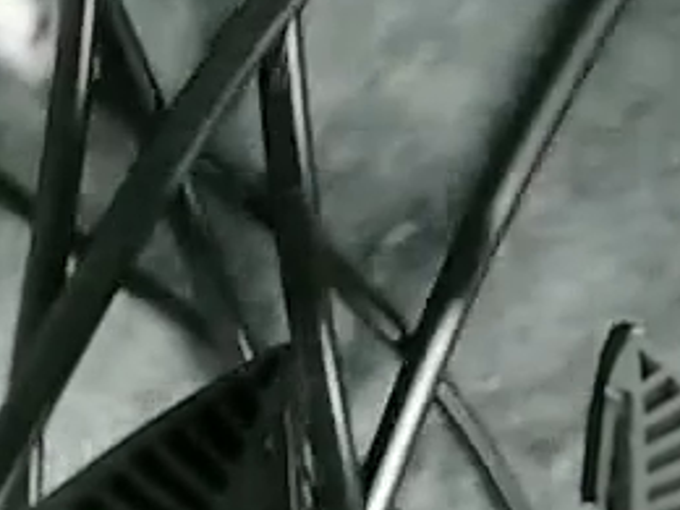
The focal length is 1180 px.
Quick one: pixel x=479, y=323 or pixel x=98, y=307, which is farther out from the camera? Pixel x=479, y=323 is the more distant one.
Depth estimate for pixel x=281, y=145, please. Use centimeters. About 12.6 centimetres from the camera.
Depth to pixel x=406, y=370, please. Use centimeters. About 14.2 centimetres.
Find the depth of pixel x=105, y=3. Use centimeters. Close to 12.5 centimetres.
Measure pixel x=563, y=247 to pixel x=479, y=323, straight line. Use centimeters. They're about 1.4 centimetres apart.
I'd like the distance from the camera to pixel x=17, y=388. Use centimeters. It's about 11.8 centimetres away.
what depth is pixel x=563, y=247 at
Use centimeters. I'd say 14.0 centimetres.
